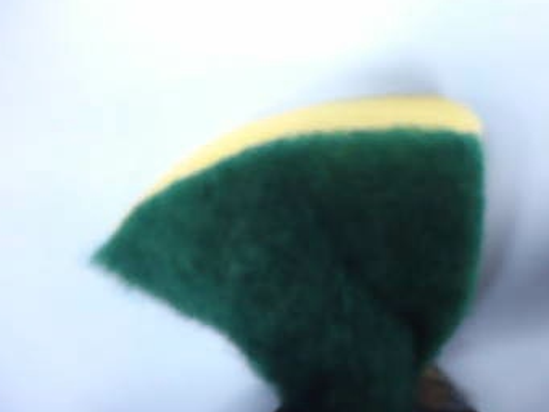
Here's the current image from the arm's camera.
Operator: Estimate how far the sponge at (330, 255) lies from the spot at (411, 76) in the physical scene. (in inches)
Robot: It comes to 1.5 inches.
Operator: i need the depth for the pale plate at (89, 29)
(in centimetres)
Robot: Looks like 13.6 centimetres.
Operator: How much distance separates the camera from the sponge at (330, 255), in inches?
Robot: The depth is 4.6 inches.
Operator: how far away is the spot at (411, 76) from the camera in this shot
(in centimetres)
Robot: Estimated at 13.1 centimetres.
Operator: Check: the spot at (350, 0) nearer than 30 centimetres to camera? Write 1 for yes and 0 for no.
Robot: 1
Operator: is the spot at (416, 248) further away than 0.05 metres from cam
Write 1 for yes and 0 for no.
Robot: 1
